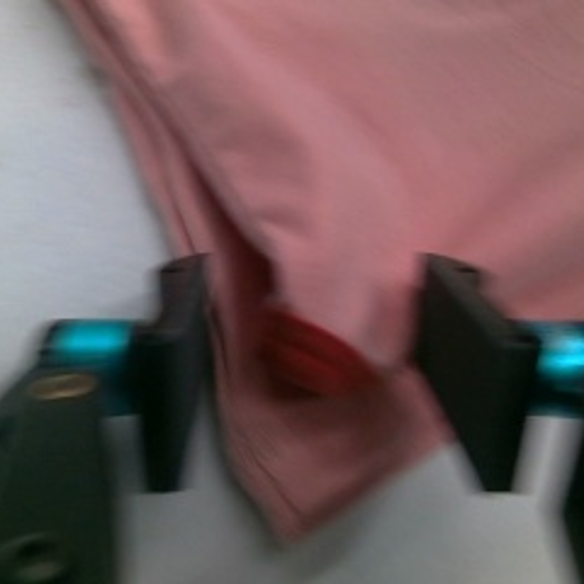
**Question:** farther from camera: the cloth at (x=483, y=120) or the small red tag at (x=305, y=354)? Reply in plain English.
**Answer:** The cloth is the more distant one.

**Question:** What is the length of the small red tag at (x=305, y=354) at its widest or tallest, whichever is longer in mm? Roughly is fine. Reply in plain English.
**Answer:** I'd put the small red tag at (x=305, y=354) at 22 mm.

